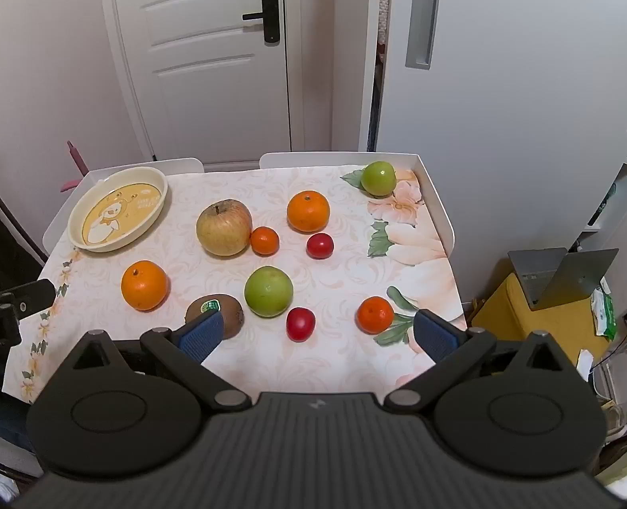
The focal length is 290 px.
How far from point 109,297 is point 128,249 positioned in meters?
0.08

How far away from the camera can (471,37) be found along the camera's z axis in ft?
1.14

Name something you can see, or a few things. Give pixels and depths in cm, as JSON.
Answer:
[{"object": "table", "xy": [344, 275], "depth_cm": 35.3}, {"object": "plate", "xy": [80, 232], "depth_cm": 38.7}]

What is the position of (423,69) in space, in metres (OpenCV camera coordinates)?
(0.188, -0.312, 0.408)

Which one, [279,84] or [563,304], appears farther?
[279,84]

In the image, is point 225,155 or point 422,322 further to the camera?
point 225,155

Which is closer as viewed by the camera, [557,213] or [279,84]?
[557,213]

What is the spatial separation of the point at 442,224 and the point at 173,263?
0.36 m

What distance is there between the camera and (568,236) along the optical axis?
0.76 meters

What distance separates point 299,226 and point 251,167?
120.4 centimetres

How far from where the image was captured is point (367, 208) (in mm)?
431

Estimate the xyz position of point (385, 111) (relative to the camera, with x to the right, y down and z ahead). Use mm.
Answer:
(129, -254, 475)

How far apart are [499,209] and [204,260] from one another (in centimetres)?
70.2

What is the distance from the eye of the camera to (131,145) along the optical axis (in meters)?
1.23

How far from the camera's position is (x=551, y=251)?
2.459 feet

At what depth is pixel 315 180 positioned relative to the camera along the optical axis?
1.551ft

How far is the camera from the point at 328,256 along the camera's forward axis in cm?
36.8

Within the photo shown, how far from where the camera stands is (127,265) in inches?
14.27
